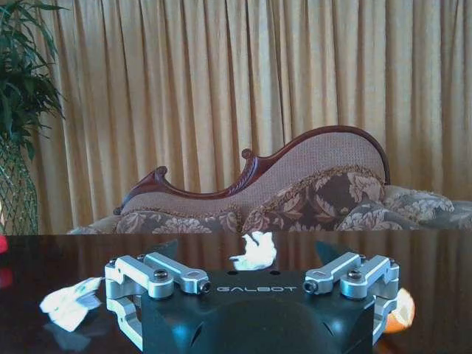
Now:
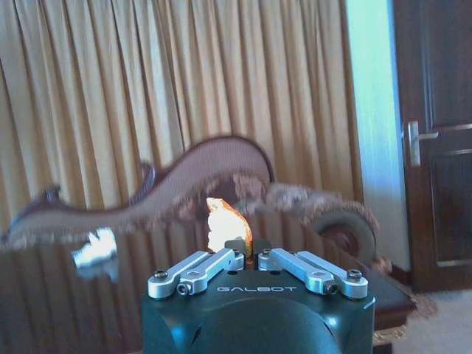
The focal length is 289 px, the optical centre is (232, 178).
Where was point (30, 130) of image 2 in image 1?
[142, 114]
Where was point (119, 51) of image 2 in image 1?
[227, 36]
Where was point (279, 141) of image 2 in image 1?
[392, 137]
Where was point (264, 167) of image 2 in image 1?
[380, 165]
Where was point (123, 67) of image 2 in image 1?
[230, 53]
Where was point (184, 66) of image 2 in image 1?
[292, 51]
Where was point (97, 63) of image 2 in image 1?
[206, 49]
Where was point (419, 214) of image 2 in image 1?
out of view
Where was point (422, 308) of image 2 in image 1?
out of view
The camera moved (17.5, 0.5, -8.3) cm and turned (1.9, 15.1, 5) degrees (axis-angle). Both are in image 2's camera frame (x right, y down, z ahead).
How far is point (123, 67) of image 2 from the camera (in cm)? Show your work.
In image 1: (230, 53)
Lens distortion: small
With the camera's turn undone = (230, 53) rotated by (-1.9, -15.1, -5) degrees = (142, 63)
Disparity in x = 142 - 123 = 19 px
Pixels from centre = 142 - 232 = -90 px
Depth = (focal length · move right - pixels from centre · move ahead) / disparity = (289 · 17.5 - (-90) · (-8.3)) / 19 = (5057.5 - 747) / 19 = 4310.5 / 19 = 226.9 cm
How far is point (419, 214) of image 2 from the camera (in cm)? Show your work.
In image 1: out of view, so can't triangulate
Estimated depth ≈ 164.3 cm
